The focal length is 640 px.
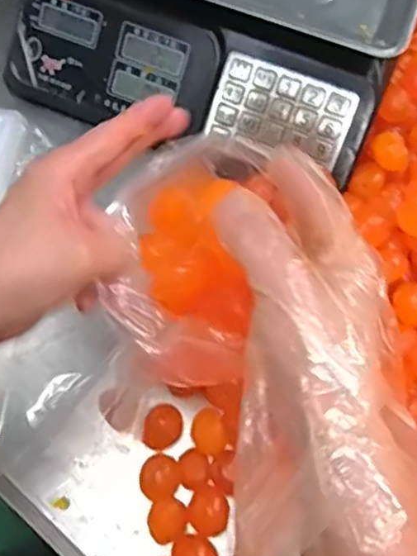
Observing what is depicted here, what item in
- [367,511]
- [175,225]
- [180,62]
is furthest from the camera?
[180,62]

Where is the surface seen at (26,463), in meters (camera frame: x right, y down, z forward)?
(-0.133, 0.135, 0.488)

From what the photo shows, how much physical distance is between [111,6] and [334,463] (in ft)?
1.410

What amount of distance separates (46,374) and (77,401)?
0.108 feet

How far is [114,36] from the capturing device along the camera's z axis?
53.7cm

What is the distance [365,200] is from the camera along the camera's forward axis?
1.695ft

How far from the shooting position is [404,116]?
1.840 feet

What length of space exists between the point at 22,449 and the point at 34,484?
26 millimetres

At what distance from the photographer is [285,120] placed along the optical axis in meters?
0.528

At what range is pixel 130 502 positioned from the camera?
483 mm

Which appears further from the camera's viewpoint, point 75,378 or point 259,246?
point 75,378

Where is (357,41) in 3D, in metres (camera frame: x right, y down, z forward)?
(0.114, -0.181, 0.475)

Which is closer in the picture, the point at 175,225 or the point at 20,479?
the point at 175,225

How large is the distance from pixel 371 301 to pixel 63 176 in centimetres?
15.1

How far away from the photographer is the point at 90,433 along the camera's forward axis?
1.633 ft

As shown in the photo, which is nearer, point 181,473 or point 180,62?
point 181,473

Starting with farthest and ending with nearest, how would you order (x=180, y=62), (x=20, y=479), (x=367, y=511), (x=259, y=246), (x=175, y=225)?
1. (x=180, y=62)
2. (x=20, y=479)
3. (x=175, y=225)
4. (x=259, y=246)
5. (x=367, y=511)

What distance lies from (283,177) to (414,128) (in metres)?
0.288

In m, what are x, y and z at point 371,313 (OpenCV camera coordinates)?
(0.072, 0.015, 0.285)

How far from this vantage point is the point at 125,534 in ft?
1.559

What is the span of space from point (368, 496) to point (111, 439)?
11.36 inches

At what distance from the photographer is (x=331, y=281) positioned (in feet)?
0.944

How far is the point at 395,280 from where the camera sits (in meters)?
0.495
